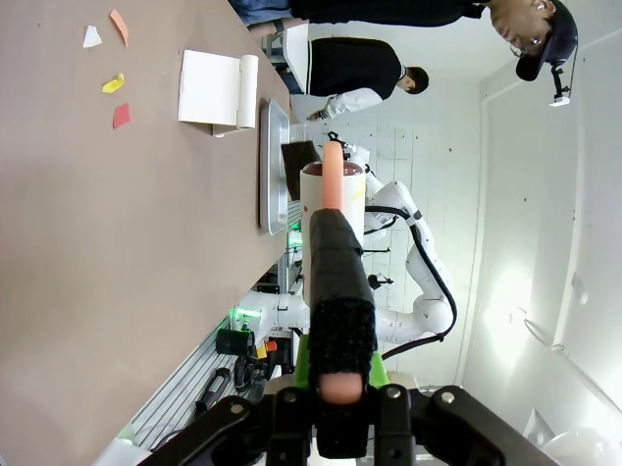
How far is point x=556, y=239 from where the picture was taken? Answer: 218 cm or so.
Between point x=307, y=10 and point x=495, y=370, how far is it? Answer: Approximately 347 cm.
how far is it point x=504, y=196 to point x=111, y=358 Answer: My estimate is 368 cm.
